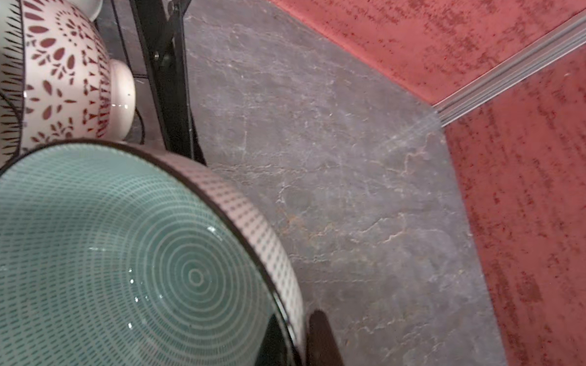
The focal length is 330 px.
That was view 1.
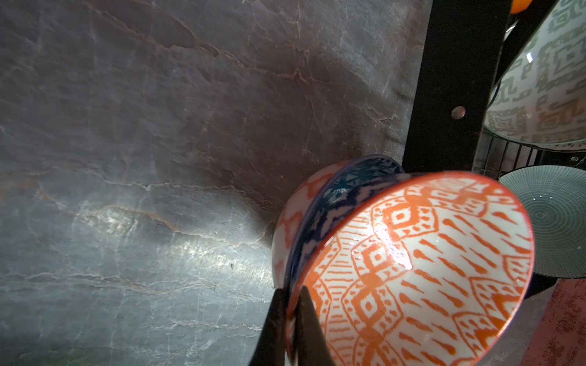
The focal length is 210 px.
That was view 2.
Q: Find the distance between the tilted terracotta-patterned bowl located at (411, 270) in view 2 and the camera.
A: approximately 14.5 cm
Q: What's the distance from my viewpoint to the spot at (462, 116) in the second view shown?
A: approximately 13.7 cm
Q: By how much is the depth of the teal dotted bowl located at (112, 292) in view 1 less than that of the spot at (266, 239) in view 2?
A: 2.7 cm
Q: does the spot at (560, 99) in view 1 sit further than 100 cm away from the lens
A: no
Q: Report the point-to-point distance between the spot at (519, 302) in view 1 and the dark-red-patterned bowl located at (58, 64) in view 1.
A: approximately 63.1 cm
